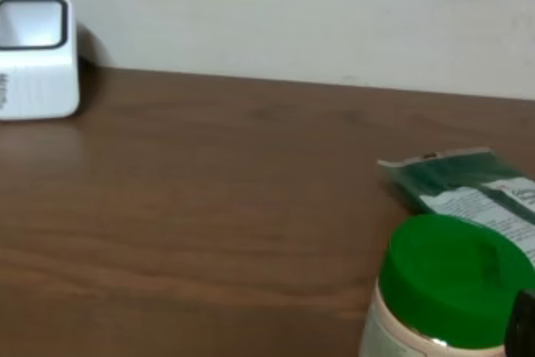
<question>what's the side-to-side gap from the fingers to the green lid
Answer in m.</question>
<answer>0.101 m right</answer>
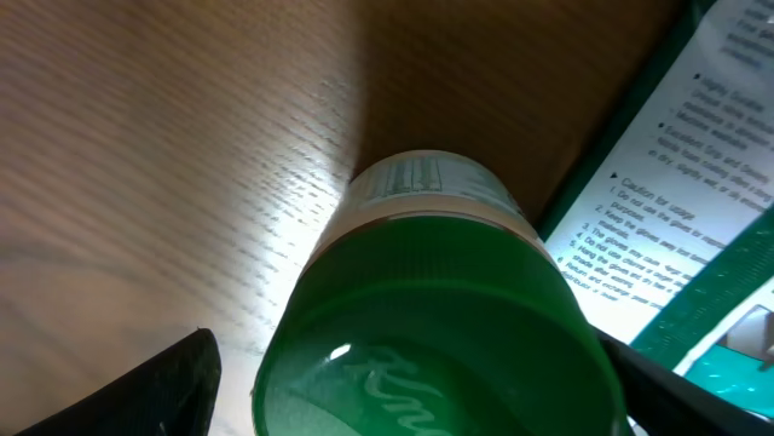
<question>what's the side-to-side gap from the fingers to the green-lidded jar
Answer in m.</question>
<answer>0.008 m right</answer>
